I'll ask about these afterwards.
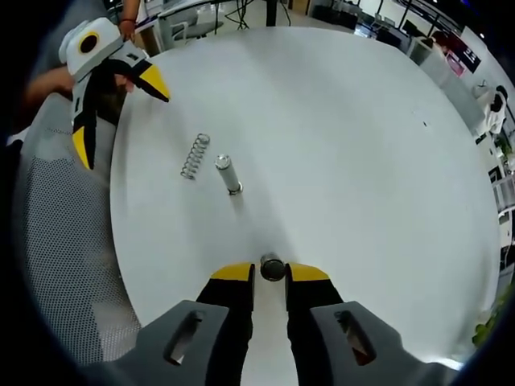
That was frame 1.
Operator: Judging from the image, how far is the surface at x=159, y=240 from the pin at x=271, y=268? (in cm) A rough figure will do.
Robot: 12 centimeters
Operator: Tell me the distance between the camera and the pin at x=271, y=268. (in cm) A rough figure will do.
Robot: 12 centimeters
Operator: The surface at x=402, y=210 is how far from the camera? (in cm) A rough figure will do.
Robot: 17 centimeters
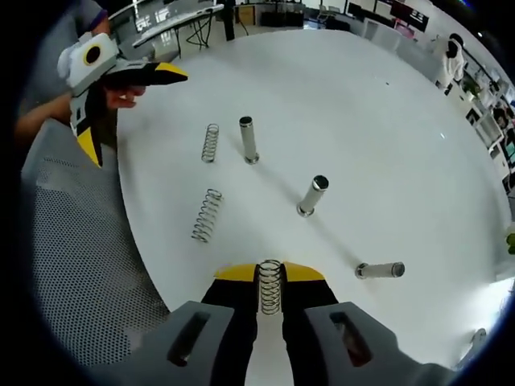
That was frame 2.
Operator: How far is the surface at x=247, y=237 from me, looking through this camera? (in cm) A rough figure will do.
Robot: 16 centimeters
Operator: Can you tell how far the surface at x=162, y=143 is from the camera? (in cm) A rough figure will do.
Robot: 22 centimeters
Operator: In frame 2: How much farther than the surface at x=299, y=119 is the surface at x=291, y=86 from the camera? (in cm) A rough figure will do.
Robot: 4 centimeters
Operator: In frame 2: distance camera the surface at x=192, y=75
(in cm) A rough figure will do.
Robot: 31 centimeters
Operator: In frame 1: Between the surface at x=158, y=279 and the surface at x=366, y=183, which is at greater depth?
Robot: the surface at x=366, y=183
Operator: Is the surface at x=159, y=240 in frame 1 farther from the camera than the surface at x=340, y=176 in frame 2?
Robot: no
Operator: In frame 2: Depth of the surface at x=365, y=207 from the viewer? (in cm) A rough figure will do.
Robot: 16 centimeters
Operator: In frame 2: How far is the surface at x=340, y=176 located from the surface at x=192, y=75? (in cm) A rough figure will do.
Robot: 38 centimeters
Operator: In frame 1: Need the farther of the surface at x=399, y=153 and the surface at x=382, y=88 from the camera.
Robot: the surface at x=382, y=88
